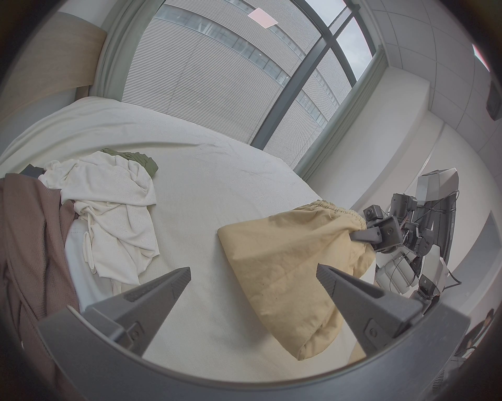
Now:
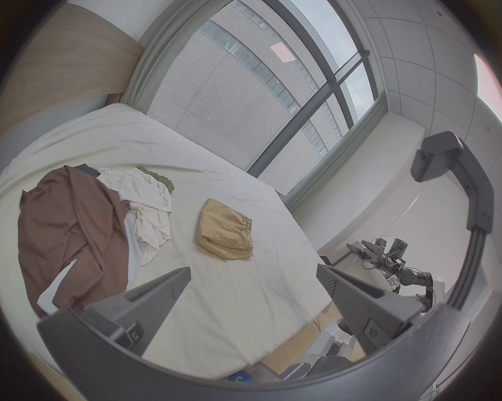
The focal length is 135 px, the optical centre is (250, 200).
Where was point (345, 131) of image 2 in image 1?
[346, 91]
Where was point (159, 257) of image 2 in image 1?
hidden
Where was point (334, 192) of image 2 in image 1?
[347, 155]
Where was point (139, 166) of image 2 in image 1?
[104, 149]
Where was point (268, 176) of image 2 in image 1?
[272, 149]
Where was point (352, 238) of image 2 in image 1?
[369, 203]
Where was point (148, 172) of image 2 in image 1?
[116, 153]
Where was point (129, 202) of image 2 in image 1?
[72, 203]
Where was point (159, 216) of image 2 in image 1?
[130, 215]
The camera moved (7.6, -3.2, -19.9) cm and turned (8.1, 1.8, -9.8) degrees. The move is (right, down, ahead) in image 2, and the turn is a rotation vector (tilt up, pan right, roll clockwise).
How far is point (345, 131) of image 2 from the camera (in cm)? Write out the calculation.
Match in image 1: (346, 91)
Lens distortion: too large to triangulate
Depth: about 174.5 cm
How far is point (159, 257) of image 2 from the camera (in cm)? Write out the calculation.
Match in image 1: hidden, so can't triangulate
Depth: about 30.5 cm
